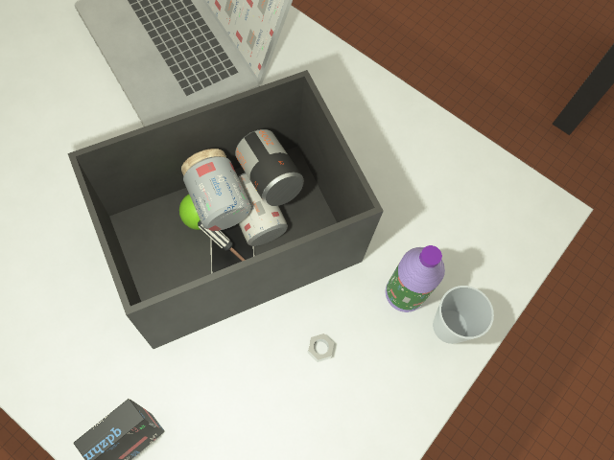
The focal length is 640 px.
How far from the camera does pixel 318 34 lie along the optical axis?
1.297 metres

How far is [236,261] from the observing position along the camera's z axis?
109.5 centimetres

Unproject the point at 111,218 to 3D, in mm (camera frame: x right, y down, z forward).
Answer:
(-341, -21, 1120)

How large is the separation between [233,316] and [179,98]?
1.419 feet

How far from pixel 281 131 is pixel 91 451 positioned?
0.594 metres

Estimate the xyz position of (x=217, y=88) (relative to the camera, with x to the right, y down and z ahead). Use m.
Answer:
(-0.171, -0.269, 1.221)

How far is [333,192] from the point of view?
3.572 ft

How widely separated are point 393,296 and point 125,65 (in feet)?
2.201

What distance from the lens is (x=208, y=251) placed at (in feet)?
3.632

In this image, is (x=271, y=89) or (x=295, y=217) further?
(x=295, y=217)

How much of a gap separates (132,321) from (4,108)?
1.891ft

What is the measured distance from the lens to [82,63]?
4.065 ft

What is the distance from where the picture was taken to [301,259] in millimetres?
953

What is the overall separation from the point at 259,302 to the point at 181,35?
1.851 feet

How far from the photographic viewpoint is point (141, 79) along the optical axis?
1.220 metres

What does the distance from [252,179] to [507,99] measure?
1270 millimetres

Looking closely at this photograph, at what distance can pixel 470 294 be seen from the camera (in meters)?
1.030

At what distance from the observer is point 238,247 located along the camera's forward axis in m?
1.104

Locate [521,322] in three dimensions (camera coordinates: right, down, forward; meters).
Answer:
(0.578, 0.250, 1.750)
